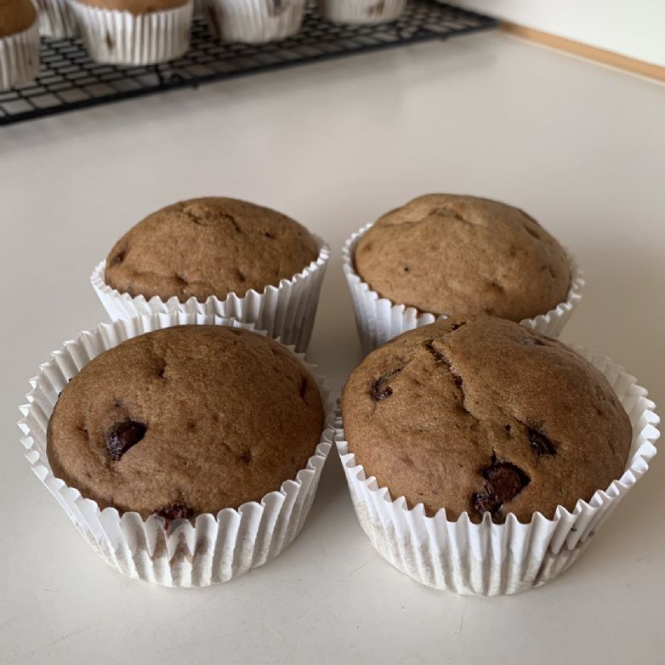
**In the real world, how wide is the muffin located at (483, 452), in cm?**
Something like 6.9 cm.

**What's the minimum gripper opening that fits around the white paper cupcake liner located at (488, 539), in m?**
Probably around 0.063 m.

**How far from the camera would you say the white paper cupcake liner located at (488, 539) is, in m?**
It's about 0.253 m away.

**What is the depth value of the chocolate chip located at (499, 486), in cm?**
About 25.4 cm.

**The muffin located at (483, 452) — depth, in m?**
Depth: 0.257 m.

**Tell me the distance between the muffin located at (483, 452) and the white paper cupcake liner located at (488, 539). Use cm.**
Around 1.8 cm.

